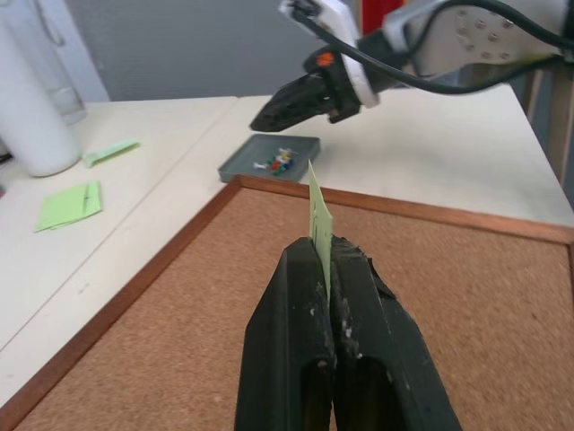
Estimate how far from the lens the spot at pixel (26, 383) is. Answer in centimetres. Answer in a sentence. From the viewpoint of this photo, the spot at pixel (26, 383) is 22.2 cm away.
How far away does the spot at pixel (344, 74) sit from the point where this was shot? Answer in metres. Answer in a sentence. The estimated depth of the spot at pixel (344, 74) from the camera is 0.292 m.
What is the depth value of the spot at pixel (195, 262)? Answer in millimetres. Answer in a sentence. The spot at pixel (195, 262) lies at roughly 286 mm from the camera.
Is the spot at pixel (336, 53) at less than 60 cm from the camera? Yes.
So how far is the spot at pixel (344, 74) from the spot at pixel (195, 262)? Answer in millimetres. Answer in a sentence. The segment joining the spot at pixel (344, 74) and the spot at pixel (195, 262) has a length of 197 mm.
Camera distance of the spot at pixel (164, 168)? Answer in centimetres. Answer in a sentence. Looking through the camera, the spot at pixel (164, 168) is about 45.9 cm away.
